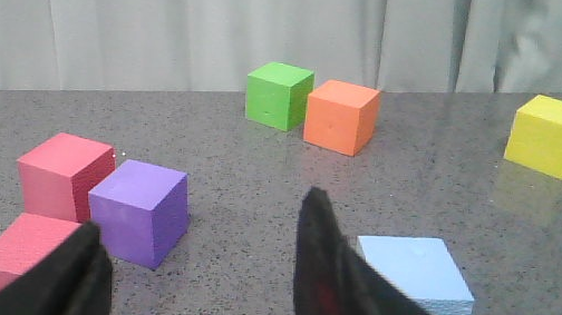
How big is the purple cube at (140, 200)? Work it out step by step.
True size ≈ 8.4 cm
Edges: (125, 259), (150, 163)
Size in pixels = sqrt((150 - 125)^2 + (259 - 163)^2) = 99 px
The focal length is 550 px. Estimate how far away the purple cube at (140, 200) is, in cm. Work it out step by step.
Distance from the camera = focal length * true size / size in pixels = 550 * 8.4 / 99 = 46.7 cm
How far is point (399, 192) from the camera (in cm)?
55.2
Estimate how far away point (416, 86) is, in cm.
76.5
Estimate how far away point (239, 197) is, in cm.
54.4
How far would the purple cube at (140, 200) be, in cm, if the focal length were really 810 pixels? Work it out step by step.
Distance from the camera = focal length * true size / size in pixels = 810 * 8.4 / 99 = 68.7 cm
